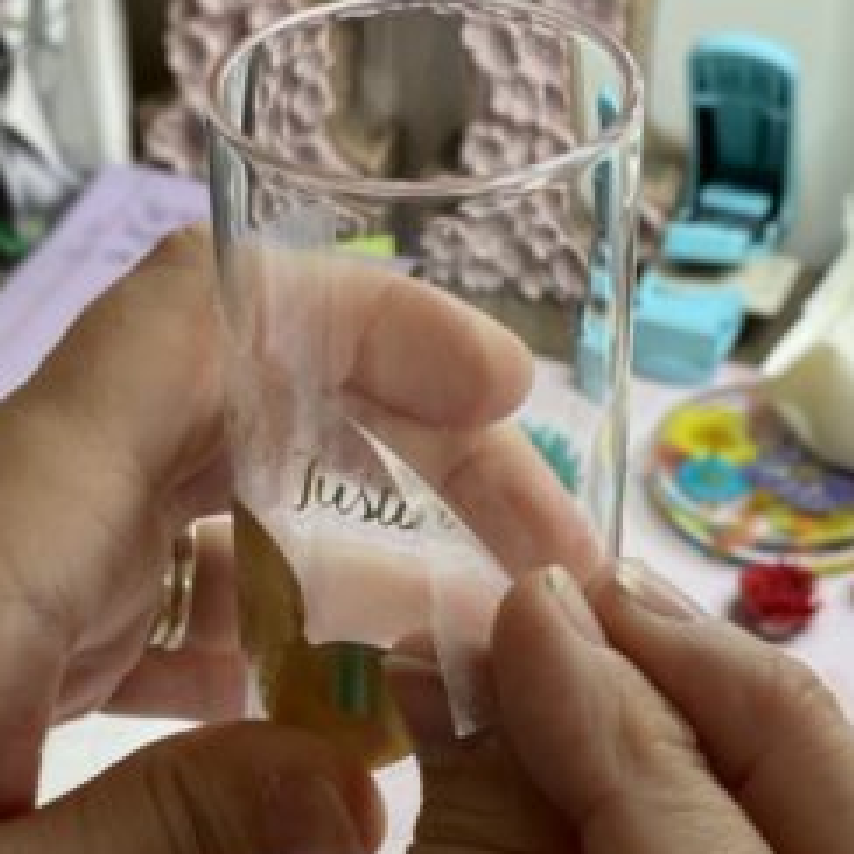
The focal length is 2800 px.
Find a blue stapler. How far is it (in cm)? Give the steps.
Location: (736, 152)
Edges: (722, 264), (750, 33)
Apparent span = √((750 − 722)² + (264 − 33)²) = 233 px
Physical span ≈ 7.0 cm
Distance from the camera = focal length × physical span ÷ apparent span = 2800 × 7.0 ÷ 233 = 84.1 cm
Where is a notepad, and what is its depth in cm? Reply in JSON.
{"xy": [22, 320], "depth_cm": 85.4}
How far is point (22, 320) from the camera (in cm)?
85.4
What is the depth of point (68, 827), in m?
0.56
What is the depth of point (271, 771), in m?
0.56
